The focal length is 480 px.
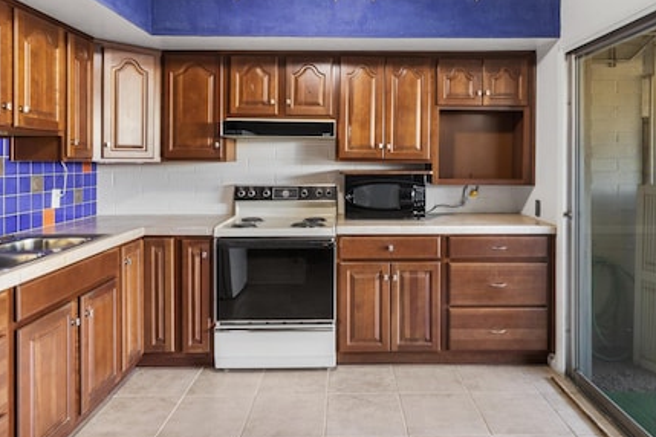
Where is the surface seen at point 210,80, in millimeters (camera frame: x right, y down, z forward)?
(-785, -933, 3164)

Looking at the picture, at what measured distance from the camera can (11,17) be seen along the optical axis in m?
2.22

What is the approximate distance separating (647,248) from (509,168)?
1419 millimetres

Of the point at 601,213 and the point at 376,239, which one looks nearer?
the point at 601,213

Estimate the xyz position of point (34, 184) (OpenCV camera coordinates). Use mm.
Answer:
(-1700, -210, 2853)

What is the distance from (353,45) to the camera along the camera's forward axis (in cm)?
294

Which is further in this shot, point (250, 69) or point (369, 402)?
point (250, 69)

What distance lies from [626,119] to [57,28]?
2966 millimetres

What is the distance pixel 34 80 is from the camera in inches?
94.5

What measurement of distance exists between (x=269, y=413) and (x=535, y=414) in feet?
4.47

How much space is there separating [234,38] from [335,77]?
0.70 m

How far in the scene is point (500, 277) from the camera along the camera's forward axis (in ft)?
9.75

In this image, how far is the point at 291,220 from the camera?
336 cm

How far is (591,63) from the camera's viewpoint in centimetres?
252

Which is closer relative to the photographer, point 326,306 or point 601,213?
point 601,213

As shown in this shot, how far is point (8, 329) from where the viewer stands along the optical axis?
1.85 metres

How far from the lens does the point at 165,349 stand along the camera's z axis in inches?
120

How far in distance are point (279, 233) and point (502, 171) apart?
67.9 inches

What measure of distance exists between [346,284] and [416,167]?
1032 mm

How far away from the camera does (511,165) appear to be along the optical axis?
3.42 metres

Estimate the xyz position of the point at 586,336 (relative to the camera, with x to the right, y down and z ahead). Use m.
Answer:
(1.48, 0.67, 2.73)
